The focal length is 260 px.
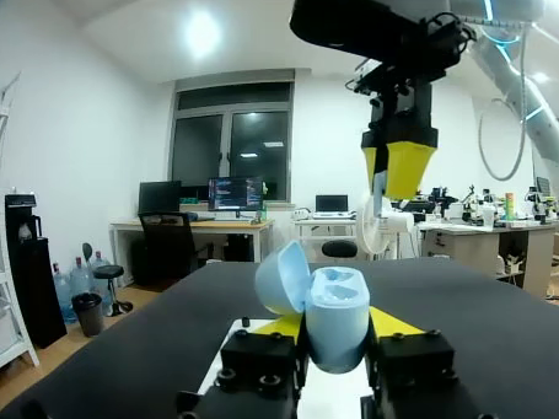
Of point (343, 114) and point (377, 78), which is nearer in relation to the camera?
point (377, 78)

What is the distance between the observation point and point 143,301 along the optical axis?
78.03 inches

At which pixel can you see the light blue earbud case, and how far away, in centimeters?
(337, 317), 8.9 centimeters

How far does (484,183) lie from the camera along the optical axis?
2288mm

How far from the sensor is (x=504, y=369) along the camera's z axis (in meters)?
0.137

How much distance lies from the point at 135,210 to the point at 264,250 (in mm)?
1595

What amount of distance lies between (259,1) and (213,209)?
1.931m

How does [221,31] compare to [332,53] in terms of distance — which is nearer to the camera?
[221,31]

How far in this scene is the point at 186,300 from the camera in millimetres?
411

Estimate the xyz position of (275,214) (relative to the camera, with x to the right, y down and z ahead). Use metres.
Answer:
(-0.038, 0.050, 2.645)

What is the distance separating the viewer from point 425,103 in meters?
0.127

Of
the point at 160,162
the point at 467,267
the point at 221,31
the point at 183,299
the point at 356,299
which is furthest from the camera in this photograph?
the point at 160,162

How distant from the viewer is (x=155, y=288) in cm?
232.8

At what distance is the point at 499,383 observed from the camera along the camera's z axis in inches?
4.78

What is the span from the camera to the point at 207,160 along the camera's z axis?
307.4 cm

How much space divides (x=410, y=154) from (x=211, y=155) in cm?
313.5

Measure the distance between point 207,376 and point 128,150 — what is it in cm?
294.6

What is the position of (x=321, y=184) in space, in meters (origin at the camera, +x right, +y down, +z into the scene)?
(0.446, -0.265, 2.752)
